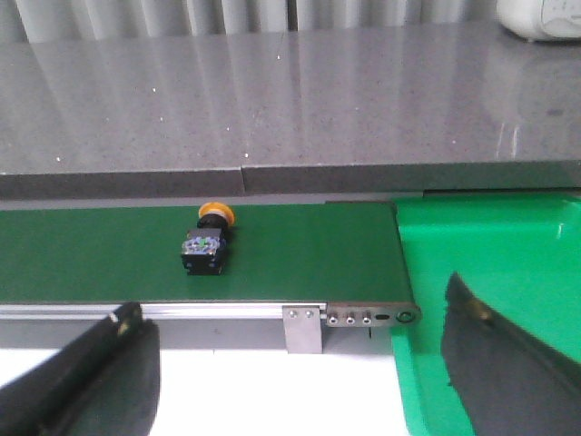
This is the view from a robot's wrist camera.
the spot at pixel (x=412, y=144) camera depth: 0.561 meters
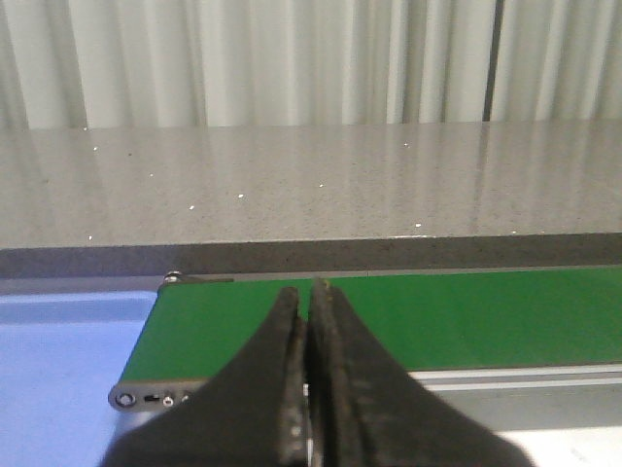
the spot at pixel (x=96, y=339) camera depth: 0.537 meters
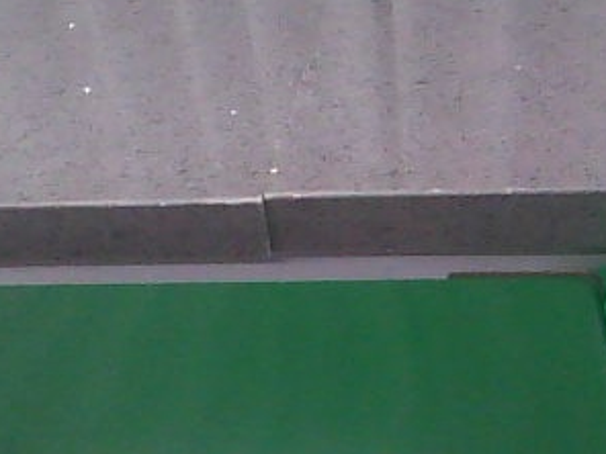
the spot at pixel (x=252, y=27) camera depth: 0.788 meters
